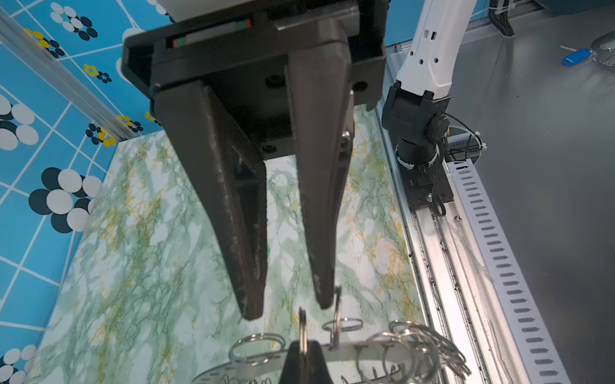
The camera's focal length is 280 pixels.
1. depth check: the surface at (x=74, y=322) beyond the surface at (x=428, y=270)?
yep
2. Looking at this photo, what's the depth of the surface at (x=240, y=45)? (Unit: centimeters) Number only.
9.4
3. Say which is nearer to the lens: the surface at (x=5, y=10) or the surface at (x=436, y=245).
surface at (x=436, y=245)
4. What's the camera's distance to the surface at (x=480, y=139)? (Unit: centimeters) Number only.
49.5
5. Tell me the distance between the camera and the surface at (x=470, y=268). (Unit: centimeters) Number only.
40.5
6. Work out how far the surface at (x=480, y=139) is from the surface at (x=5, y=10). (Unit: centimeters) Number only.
96.6
